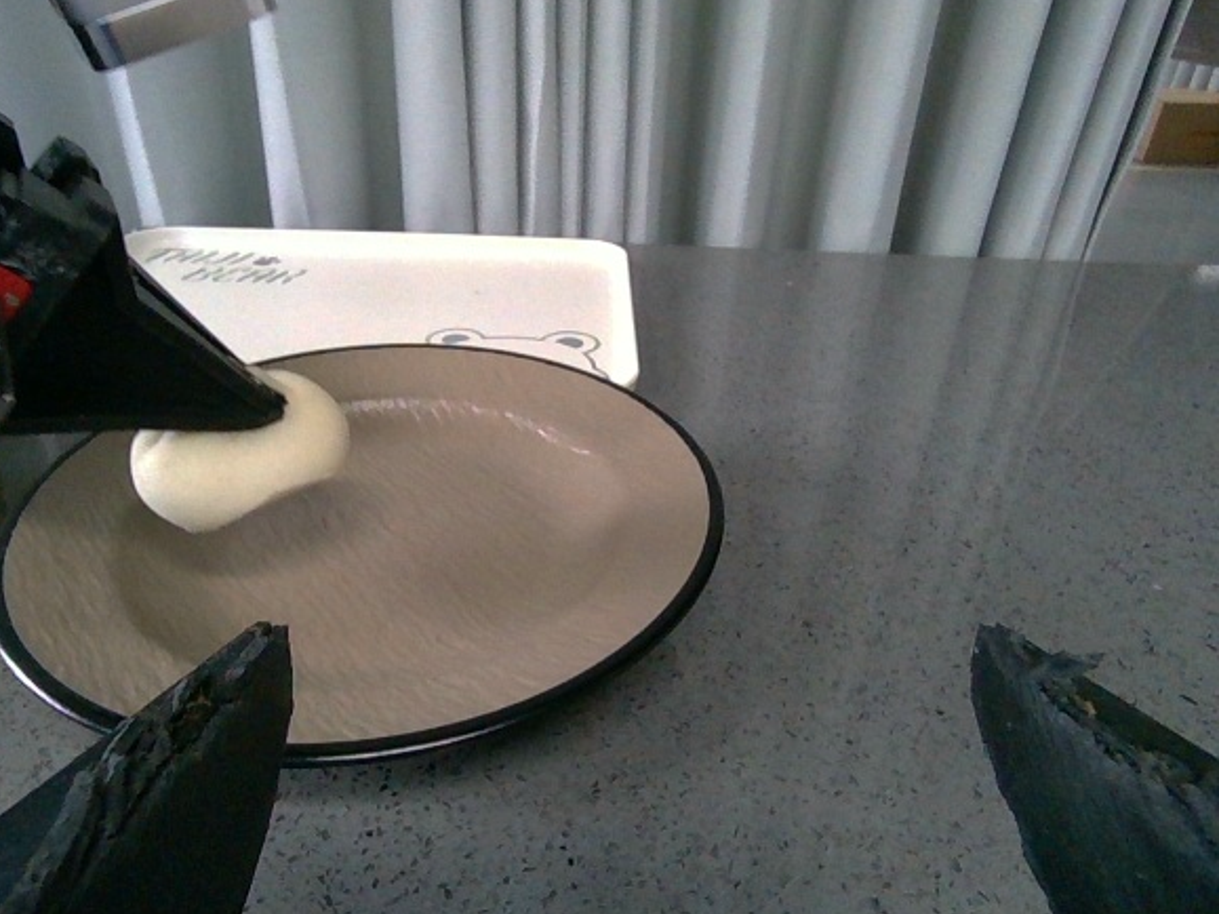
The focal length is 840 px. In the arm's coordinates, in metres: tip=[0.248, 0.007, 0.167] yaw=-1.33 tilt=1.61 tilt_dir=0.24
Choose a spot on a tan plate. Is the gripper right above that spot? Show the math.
Tan plate: at (514, 529)
Spot straight below the gripper: below the picture
Error right in the picture ≈ -0.021 m
Error up in the picture ≈ 0.178 m
Picture right, in the arm's axes = (cos(yaw), sin(yaw)) = (cos(-1.33), sin(-1.33)) = (0.238, -0.971)
Picture up, in the arm's axes = (-sin(yaw), cos(yaw)) = (0.971, 0.238)
Move = error right · picture right + error up · picture up = -0.021 · (0.238, -0.971) + 0.178 · (0.971, 0.238) = (0.168, 0.063) m
Target = tip + move = (0.248, 0.007) + (0.168, 0.063) = (0.416, 0.070) m
Length of the move = √(0.168² + 0.063²) = 0.179 m
Lined up (within 0.02 m)? 0.179 ≥ 0.02, so no
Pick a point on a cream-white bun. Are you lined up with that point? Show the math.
Cream-white bun: at (201, 481)
Spot straight below the gripper: below the picture
Error right in the picture ≈ -0.111 m
Error up in the picture ≈ 0.138 m
Picture right, in the arm's axes = (cos(yaw), sin(yaw)) = (cos(-1.33), sin(-1.33)) = (0.238, -0.971)
Picture up, in the arm's axes = (-sin(yaw), cos(yaw)) = (0.971, 0.238)
Move = error right · picture right + error up · picture up = -0.111 · (0.238, -0.971) + 0.138 · (0.971, 0.238) = (0.108, 0.141) m
Target = tip + move = (0.248, 0.007) + (0.108, 0.141) = (0.356, 0.148) m
Length of the move = √(0.108² + 0.141²) = 0.178 m
Lined up (within 0.02 m)? 0.178 ≥ 0.02, so no
